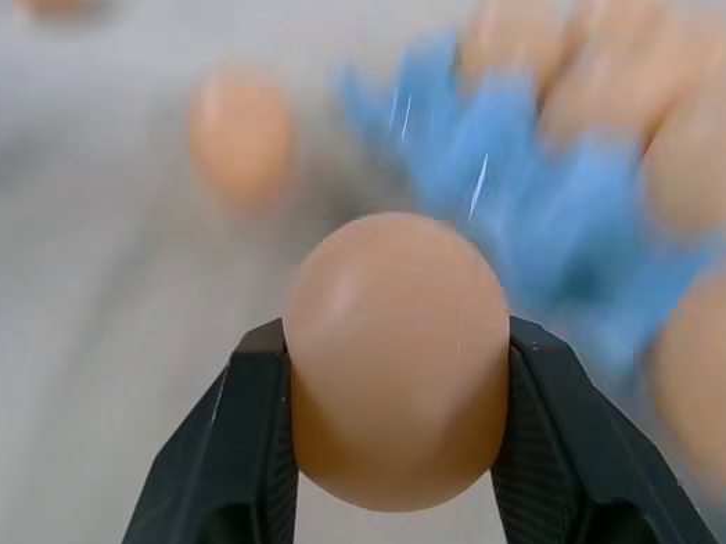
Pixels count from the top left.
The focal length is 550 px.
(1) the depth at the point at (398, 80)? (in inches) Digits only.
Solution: 8.5
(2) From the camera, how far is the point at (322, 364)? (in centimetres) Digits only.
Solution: 7.4
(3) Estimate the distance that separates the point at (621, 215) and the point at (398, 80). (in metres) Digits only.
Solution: 0.103
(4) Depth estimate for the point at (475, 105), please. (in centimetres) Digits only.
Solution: 20.4
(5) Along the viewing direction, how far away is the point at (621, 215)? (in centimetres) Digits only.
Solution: 15.9
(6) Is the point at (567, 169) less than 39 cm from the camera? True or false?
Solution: true
